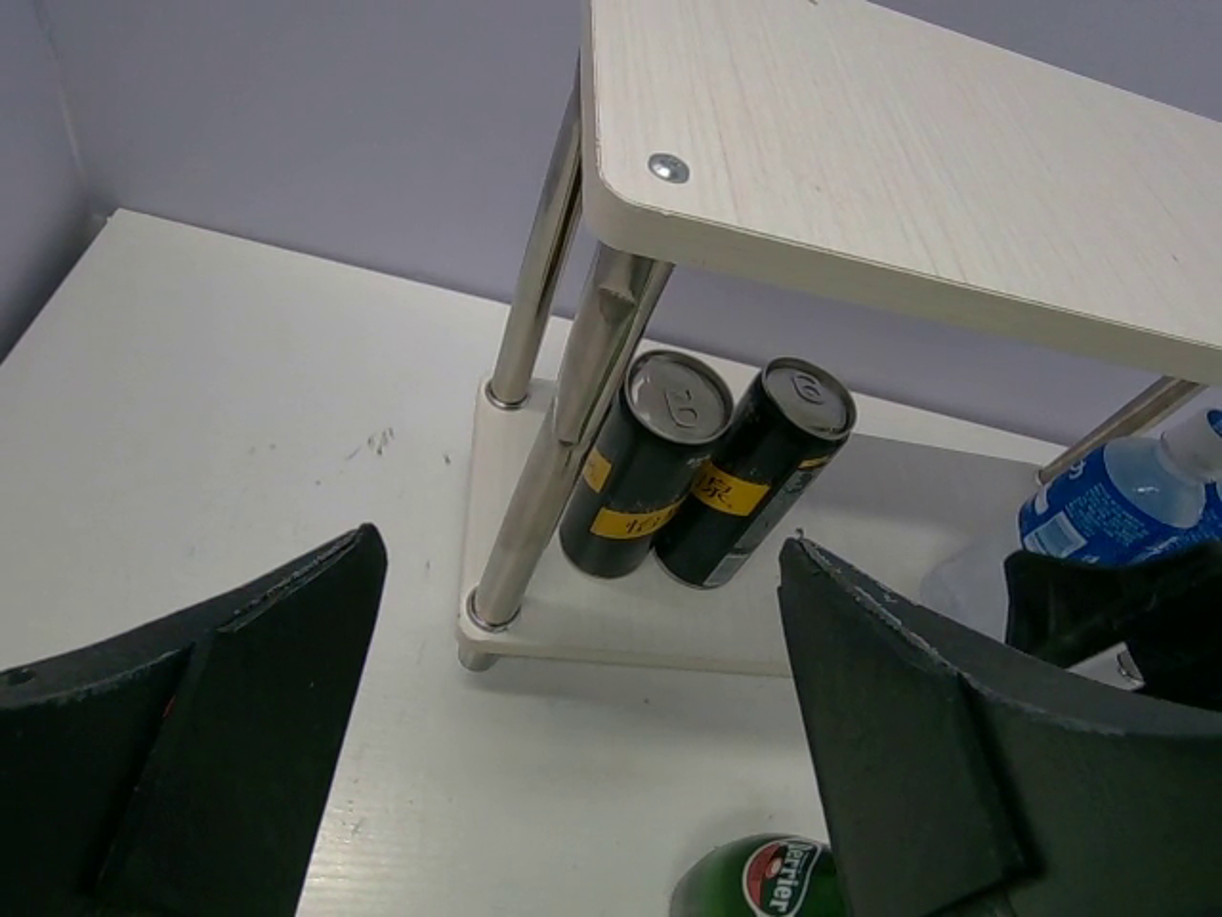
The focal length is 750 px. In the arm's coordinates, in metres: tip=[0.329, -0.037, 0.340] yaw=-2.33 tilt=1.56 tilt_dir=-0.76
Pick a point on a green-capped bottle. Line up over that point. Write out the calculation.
Green-capped bottle: pixel (766, 874)
Where the gripper would land: (414, 867)
Gap right in the picture ≈ 0.147 m
Gap up in the picture ≈ -0.013 m
Picture right, in the arm's axes = (cos(yaw), sin(yaw)) = (cos(-2.33), sin(-2.33)) = (-0.688, -0.725)
Picture up, in the arm's axes = (-sin(yaw), cos(yaw)) = (0.725, -0.688)
Move = gap right × picture right + gap up × picture up = 0.147 × (-0.688, -0.725) + (-0.013) × (0.725, -0.688) = (-0.111, -0.098) m
Goal = tip + move = (0.329, -0.037) + (-0.111, -0.098) = (0.218, -0.135) m
Length of the move = √((-0.111)² + (-0.098)²) = 0.148 m
Lined up before moving (within 0.02 m)? 0.148 ≥ 0.02, so no
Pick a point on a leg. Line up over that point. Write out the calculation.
Leg: pixel (558, 214)
Where the gripper would land: (414, 867)
Gap right in the picture ≈ 0.006 m
Gap up in the picture ≈ 0.267 m
Picture right, in the arm's axes = (cos(yaw), sin(yaw)) = (cos(-2.33), sin(-2.33)) = (-0.688, -0.725)
Picture up, in the arm's axes = (-sin(yaw), cos(yaw)) = (0.725, -0.688)
Move = gap right × picture right + gap up × picture up = 0.006 × (-0.688, -0.725) + 0.267 × (0.725, -0.688) = (0.189, -0.188) m
Goal = tip + move = (0.329, -0.037) + (0.189, -0.188) = (0.518, -0.225) m
Length of the move = √(0.189² + (-0.188)²) = 0.267 m
Lined up before moving (within 0.02 m)? 0.267 ≥ 0.02, so no
